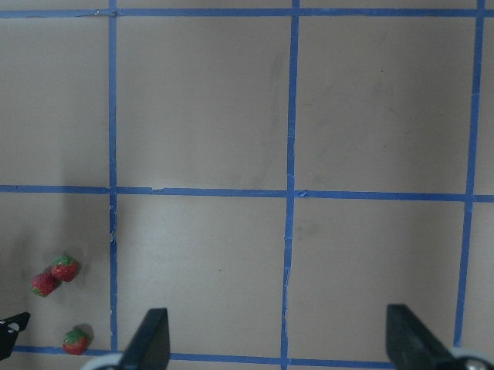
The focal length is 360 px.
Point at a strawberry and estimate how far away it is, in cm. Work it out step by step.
Location: (64, 269)
Endpoints: (53, 262), (76, 274)
Span in pixels = sqrt((76 - 53)^2 + (274 - 262)^2) = 26 px
Physical span ≈ 3.3 cm
Depth = focal length * physical span / span in pixels = 360 * 3.3 / 26 = 45.7 cm
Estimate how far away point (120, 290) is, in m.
0.50
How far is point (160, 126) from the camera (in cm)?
48.2
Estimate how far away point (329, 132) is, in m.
0.47
